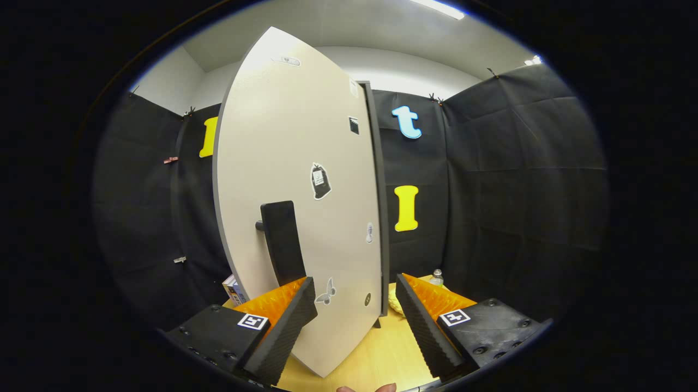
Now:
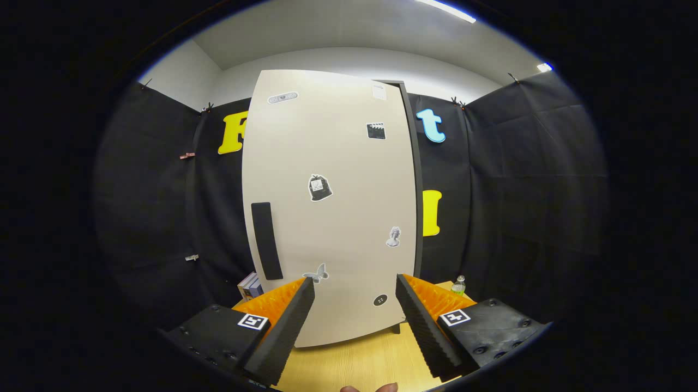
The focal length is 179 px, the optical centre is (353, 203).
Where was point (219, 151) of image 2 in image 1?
[200, 154]
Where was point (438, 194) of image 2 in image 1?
[415, 189]
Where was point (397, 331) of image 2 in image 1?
[378, 325]
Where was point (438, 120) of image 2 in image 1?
[414, 116]
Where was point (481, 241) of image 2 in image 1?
[461, 235]
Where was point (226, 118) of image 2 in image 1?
[206, 122]
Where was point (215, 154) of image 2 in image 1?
[196, 157]
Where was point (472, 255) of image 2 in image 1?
[453, 248]
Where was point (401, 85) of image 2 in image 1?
[366, 85]
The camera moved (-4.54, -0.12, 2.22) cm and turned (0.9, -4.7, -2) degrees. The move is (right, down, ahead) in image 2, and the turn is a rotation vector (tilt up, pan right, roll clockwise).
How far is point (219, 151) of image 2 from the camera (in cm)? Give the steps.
Same point in image 1: (200, 154)
Lens distortion: too large to triangulate
Depth by eye ≈ 74.2 cm
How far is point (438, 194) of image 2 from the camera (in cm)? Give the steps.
Same point in image 1: (415, 189)
Lens distortion: too large to triangulate
Depth by eye ≈ 93.1 cm
